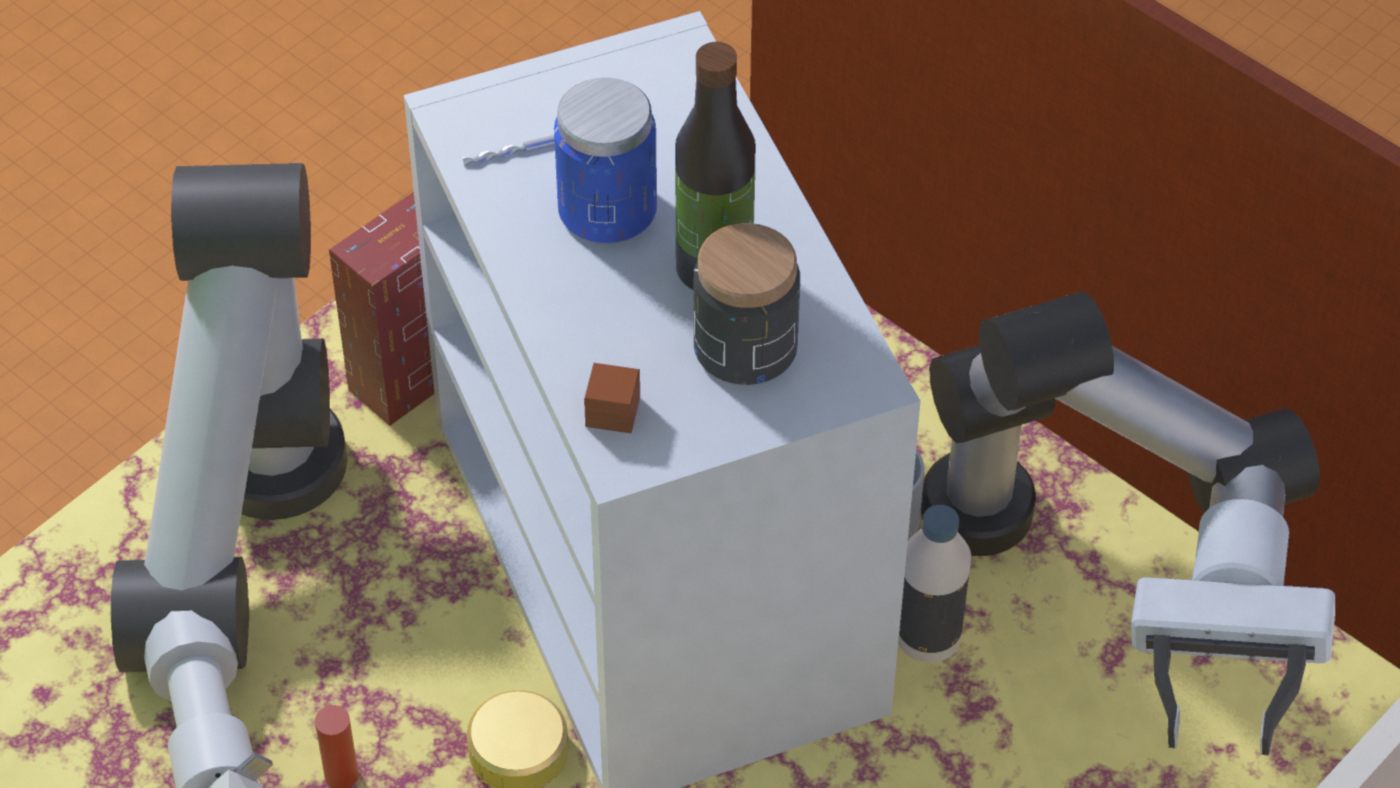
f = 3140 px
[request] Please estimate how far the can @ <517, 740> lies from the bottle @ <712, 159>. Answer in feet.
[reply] 2.0
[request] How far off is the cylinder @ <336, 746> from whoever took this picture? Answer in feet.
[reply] 8.5
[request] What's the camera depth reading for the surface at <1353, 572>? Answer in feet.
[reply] 10.4
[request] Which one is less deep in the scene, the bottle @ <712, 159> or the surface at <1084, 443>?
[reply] bottle @ <712, 159>
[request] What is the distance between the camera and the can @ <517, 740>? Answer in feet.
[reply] 8.7
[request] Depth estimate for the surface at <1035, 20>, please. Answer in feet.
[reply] 9.8
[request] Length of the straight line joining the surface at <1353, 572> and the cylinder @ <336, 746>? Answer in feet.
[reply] 3.7
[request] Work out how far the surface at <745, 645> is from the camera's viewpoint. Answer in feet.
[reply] 8.3
